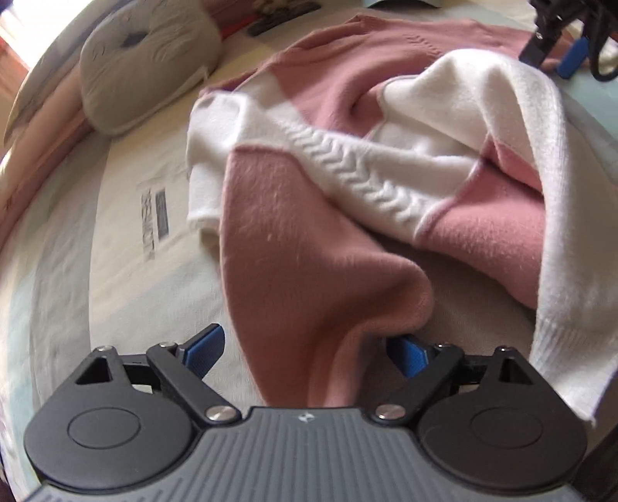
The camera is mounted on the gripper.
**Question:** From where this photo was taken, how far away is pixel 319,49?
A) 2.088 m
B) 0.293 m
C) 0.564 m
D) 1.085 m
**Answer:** B) 0.293 m

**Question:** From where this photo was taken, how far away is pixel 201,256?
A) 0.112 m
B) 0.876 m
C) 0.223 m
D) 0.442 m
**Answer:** C) 0.223 m

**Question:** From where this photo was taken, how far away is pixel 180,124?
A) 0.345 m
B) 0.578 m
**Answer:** A) 0.345 m

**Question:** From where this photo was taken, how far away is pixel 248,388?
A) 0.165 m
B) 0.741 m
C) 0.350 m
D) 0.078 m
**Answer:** A) 0.165 m

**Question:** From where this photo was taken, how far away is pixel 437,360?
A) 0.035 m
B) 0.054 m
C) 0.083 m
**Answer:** C) 0.083 m

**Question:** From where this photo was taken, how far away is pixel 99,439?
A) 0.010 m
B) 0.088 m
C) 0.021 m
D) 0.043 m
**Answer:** D) 0.043 m

